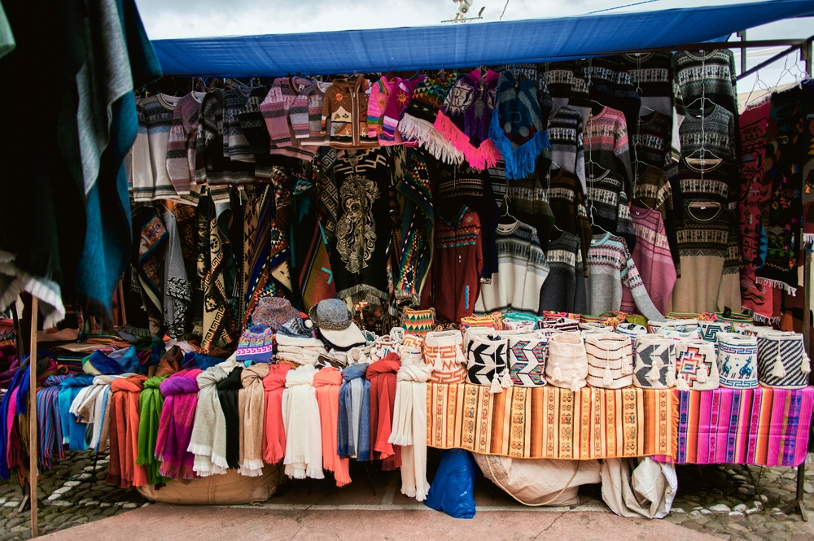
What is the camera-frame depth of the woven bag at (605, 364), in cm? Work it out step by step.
Edge pixels: (608, 332), (608, 388)
Actual size parallel to the image plane: about 30.6 cm
Size in pixels = 388 - 332 = 56 px
Focal length: about 530 px
Depth = focal length * actual size / size in pixels = 530 * 30.6 / 56 = 289.6 cm
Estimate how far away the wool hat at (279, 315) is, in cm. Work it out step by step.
Edge pixels: (250, 315), (301, 315)
Actual size parallel to the image plane: about 32.3 cm
Size in pixels = 301 - 250 = 51 px
Depth = focal length * actual size / size in pixels = 530 * 32.3 / 51 = 335.7 cm
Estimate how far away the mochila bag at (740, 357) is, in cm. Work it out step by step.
Edge pixels: (737, 333), (737, 388)
Actual size parallel to the image plane: about 29.6 cm
Size in pixels = 388 - 333 = 55 px
Depth = focal length * actual size / size in pixels = 530 * 29.6 / 55 = 285.2 cm
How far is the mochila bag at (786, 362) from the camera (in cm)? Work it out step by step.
Edge pixels: (783, 331), (783, 387)
Actual size parallel to the image plane: about 30.2 cm
Size in pixels = 387 - 331 = 56 px
Depth = focal length * actual size / size in pixels = 530 * 30.2 / 56 = 285.8 cm
